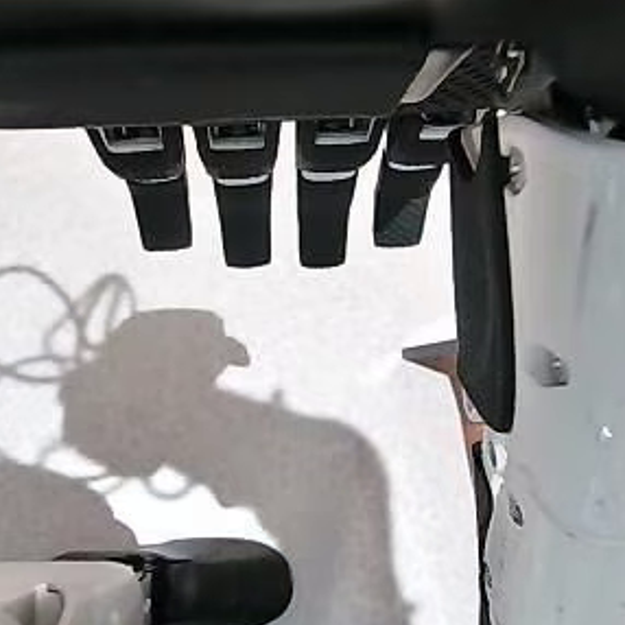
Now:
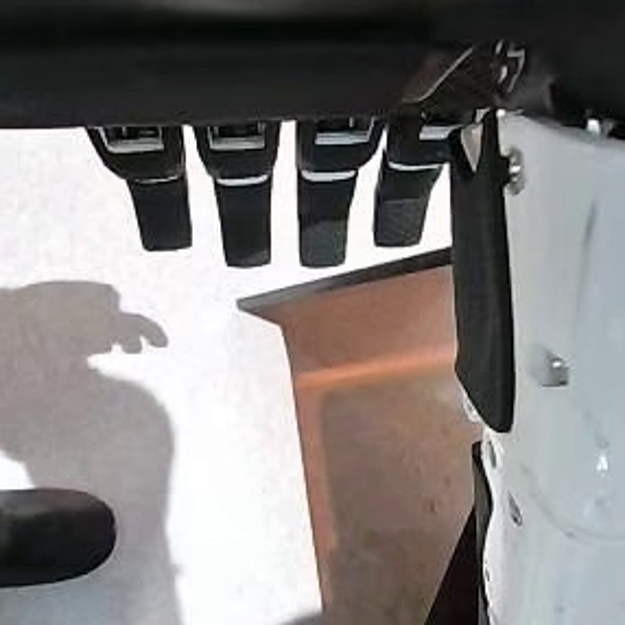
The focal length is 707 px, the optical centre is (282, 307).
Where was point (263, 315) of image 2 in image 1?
[431, 365]
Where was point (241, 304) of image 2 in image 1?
[408, 354]
